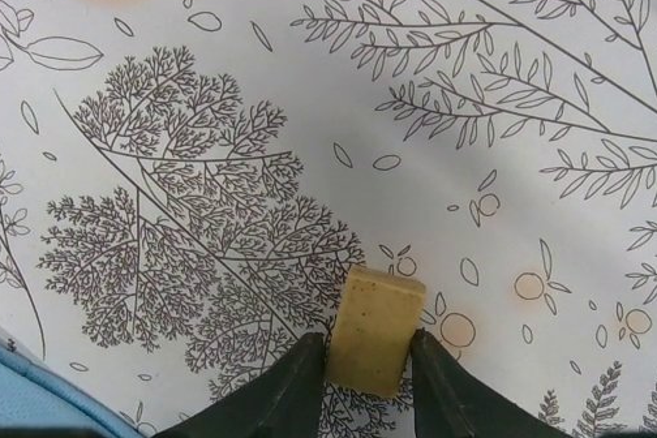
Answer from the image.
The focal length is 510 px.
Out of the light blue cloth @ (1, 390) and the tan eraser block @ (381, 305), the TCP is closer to the tan eraser block.
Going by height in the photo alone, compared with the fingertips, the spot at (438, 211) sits higher.
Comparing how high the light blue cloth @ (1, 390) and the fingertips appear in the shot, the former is lower.
